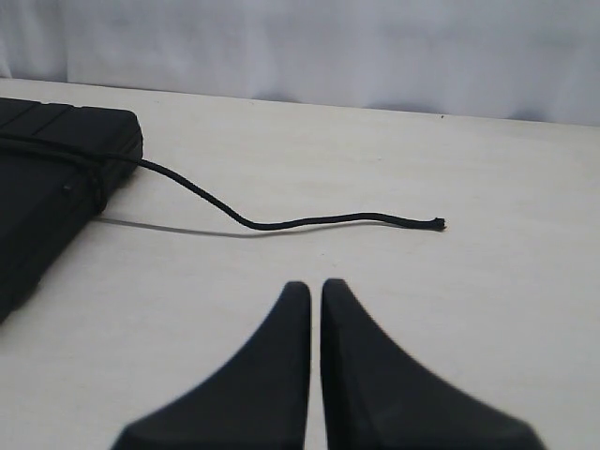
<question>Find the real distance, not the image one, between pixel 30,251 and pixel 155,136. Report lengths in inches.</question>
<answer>~11.0 in</answer>
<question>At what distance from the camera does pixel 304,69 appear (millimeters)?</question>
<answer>The depth is 693 mm.</answer>
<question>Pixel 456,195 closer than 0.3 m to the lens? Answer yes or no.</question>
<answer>No</answer>
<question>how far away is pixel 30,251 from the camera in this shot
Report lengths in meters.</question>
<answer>Approximately 0.349 m.</answer>
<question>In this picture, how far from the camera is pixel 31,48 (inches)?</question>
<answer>Close to 28.6 in.</answer>
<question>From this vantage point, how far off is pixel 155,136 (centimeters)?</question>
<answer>Looks like 59.8 cm.</answer>
